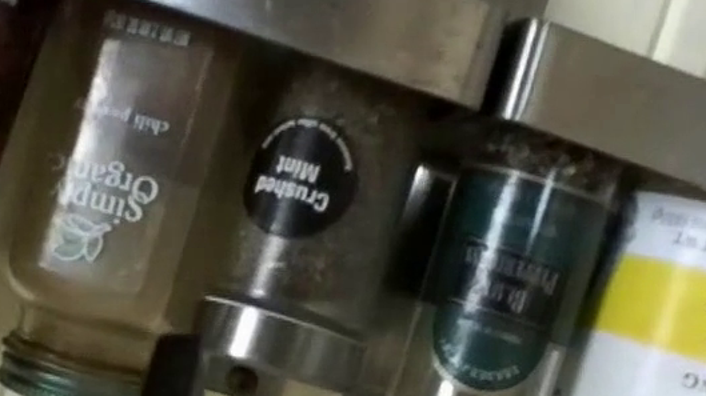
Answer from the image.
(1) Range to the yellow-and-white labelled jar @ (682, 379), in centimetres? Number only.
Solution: 25.6
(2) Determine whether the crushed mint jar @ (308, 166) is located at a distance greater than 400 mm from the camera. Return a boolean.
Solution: false
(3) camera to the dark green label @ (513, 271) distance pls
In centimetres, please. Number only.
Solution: 25.7
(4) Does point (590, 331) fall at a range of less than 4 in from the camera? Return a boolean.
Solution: false
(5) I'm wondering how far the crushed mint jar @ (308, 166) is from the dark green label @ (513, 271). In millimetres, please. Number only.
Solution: 62
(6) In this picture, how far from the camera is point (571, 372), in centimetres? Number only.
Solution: 27.4
